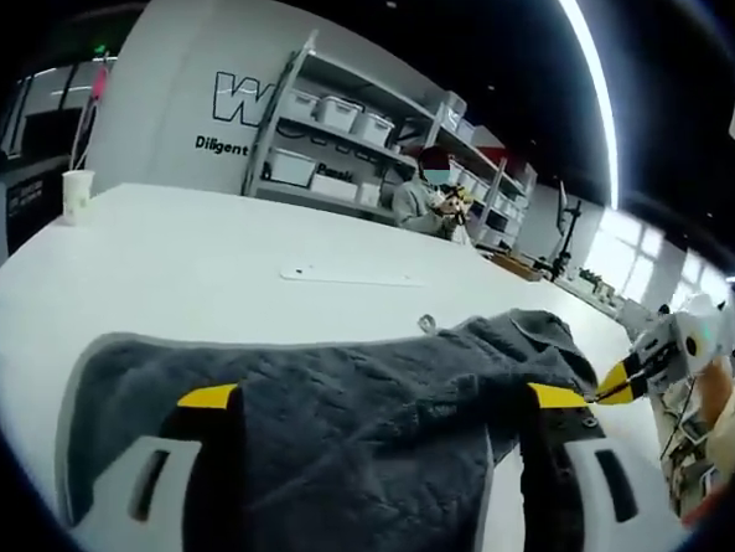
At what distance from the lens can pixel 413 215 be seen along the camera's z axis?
1.588 meters

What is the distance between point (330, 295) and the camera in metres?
0.335

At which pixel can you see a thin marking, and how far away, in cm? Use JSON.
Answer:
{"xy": [345, 278], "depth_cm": 40.6}

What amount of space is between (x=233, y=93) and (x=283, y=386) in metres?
2.561

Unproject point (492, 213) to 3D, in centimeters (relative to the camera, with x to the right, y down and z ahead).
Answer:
(226.7, -113.2, 428.7)

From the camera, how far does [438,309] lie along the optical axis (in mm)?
411

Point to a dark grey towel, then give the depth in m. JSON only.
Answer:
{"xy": [351, 398], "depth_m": 0.173}

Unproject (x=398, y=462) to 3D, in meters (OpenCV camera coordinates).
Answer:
(0.017, 0.114, 0.130)

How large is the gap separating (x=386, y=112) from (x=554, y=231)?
436.3cm

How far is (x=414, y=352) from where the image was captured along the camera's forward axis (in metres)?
0.257

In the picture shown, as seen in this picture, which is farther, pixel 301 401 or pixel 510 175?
pixel 510 175

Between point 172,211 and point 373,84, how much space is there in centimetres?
212.3

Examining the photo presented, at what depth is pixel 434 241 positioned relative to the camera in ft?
4.117

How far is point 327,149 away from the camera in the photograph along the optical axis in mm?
2484

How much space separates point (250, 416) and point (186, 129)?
2498 millimetres

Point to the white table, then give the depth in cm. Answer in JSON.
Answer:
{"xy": [202, 256], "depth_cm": 30.8}

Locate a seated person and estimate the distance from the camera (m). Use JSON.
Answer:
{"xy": [428, 200], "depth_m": 1.588}

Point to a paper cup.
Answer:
[78, 197]

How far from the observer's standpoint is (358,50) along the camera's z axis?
2067 mm

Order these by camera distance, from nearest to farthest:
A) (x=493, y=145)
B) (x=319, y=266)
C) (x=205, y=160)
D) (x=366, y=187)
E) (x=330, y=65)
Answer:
(x=319, y=266) < (x=330, y=65) < (x=205, y=160) < (x=366, y=187) < (x=493, y=145)

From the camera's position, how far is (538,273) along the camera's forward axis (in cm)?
126.2

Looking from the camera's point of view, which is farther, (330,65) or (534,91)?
(534,91)
